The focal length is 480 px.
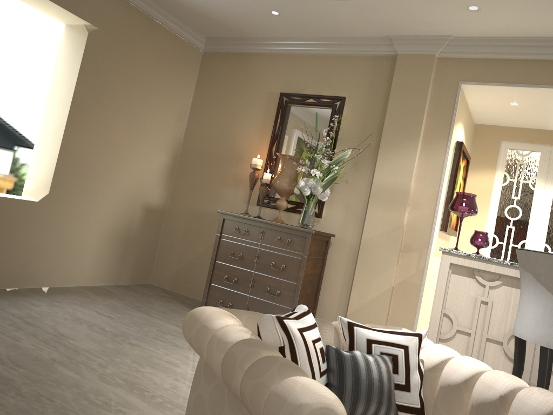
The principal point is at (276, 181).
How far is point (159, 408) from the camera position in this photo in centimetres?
191

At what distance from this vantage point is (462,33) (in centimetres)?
341

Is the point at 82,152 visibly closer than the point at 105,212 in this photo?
Yes

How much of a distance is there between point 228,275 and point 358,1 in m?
2.15

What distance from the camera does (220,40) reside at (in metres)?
4.51

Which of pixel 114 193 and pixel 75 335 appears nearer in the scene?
pixel 75 335

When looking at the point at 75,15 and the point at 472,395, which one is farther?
the point at 75,15

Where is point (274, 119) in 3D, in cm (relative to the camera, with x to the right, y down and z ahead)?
(-2, -54, 414)

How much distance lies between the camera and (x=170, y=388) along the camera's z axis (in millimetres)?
2136

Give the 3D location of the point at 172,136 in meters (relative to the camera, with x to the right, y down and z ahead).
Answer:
(-0.97, -0.42, 4.43)

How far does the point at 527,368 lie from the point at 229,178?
264 centimetres

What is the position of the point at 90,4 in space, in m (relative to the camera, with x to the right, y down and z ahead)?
(-1.35, -1.29, 3.47)

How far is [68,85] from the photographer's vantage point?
3.49 metres

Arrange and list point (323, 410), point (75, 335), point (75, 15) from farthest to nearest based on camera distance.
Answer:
point (75, 15), point (75, 335), point (323, 410)

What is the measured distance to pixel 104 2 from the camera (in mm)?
3568

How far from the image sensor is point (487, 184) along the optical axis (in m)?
4.28

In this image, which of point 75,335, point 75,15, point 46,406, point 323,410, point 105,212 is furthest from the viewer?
point 105,212

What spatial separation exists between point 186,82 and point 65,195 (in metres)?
1.58

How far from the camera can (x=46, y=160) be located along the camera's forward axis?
11.4ft

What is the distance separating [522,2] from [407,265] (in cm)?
183

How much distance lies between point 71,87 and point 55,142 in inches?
16.5

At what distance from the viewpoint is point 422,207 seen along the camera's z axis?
3450 mm

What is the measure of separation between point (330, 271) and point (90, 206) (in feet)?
6.33
